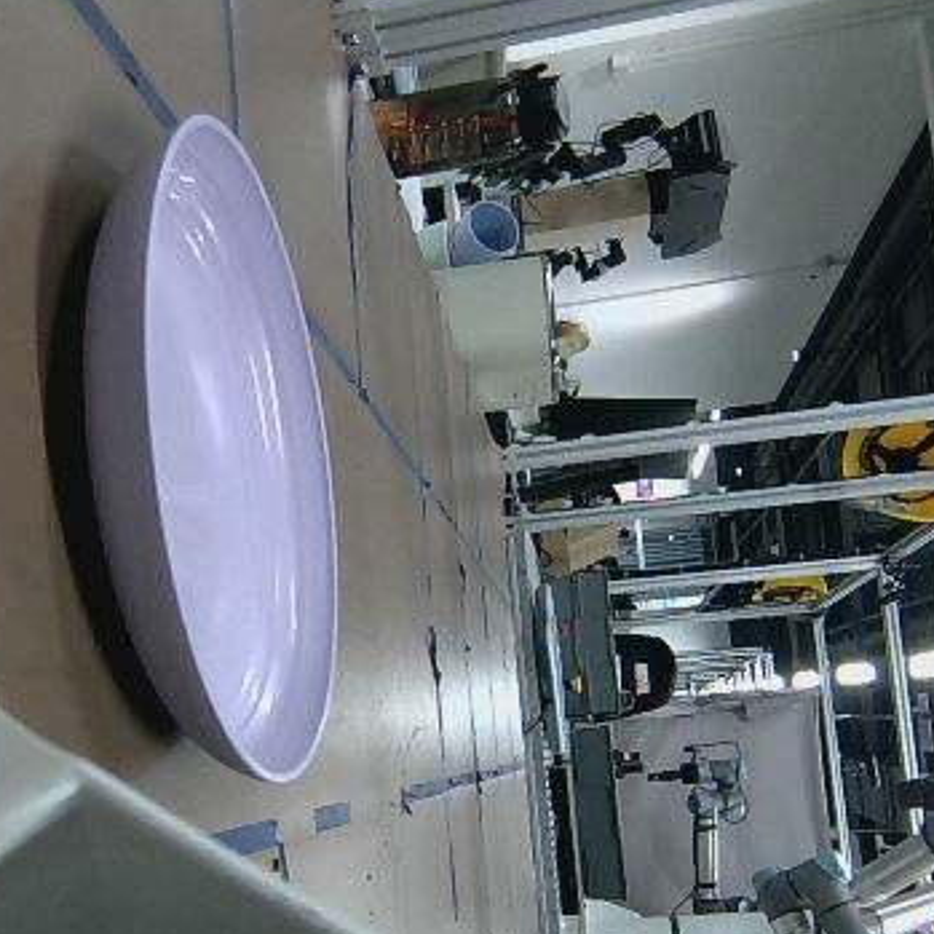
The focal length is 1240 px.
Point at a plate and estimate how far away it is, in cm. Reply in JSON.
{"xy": [207, 445], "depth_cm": 40.2}
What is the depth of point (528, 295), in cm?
153.6
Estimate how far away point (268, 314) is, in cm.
44.5
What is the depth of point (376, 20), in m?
0.72
